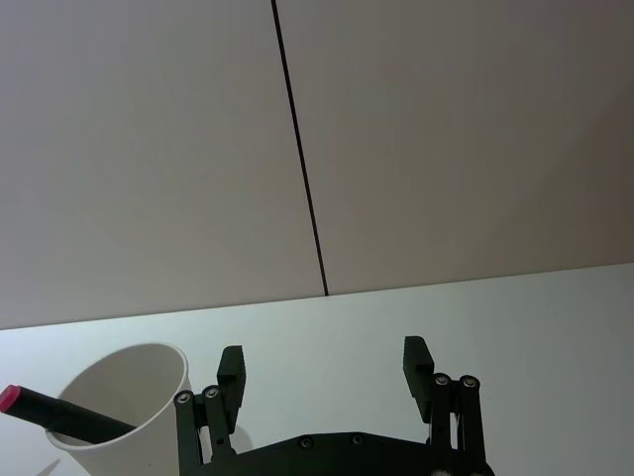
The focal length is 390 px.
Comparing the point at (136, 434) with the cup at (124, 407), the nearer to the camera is the point at (136, 434).
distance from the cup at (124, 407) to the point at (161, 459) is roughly 7.0cm
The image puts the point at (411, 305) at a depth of 45.7cm.
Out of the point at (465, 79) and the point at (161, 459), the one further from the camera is the point at (465, 79).
